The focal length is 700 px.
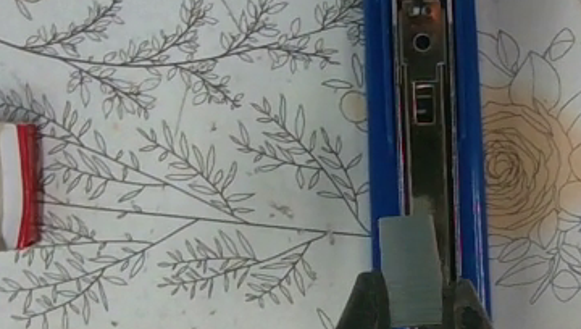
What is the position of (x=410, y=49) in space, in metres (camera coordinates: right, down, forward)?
(0.031, -0.029, 0.177)

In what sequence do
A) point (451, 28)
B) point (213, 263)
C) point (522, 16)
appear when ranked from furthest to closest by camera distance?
1. point (213, 263)
2. point (522, 16)
3. point (451, 28)

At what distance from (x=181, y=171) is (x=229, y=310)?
45mm

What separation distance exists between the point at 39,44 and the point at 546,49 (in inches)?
5.95

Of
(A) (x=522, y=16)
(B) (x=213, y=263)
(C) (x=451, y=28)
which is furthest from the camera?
(B) (x=213, y=263)

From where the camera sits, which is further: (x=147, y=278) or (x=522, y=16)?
(x=147, y=278)

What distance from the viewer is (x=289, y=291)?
21.9 cm

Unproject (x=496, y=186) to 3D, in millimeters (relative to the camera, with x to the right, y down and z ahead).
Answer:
(62, 6, 205)

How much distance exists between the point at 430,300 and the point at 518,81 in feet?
0.325

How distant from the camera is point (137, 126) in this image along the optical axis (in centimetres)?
22.4

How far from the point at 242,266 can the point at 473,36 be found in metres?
0.099

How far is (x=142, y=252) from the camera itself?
227 millimetres

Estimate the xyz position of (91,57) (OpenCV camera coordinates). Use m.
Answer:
(-0.058, -0.032, 0.225)

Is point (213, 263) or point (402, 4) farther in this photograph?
point (213, 263)

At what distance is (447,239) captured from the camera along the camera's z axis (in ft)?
0.584

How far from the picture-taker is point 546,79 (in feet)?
0.656

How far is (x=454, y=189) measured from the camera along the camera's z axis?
0.178 meters

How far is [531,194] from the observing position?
0.203 meters

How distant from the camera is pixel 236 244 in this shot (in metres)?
0.221

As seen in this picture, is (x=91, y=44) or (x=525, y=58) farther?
(x=91, y=44)

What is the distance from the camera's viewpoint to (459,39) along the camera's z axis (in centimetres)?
17.9

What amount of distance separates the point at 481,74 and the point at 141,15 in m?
0.102

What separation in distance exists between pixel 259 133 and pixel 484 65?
7.1 centimetres
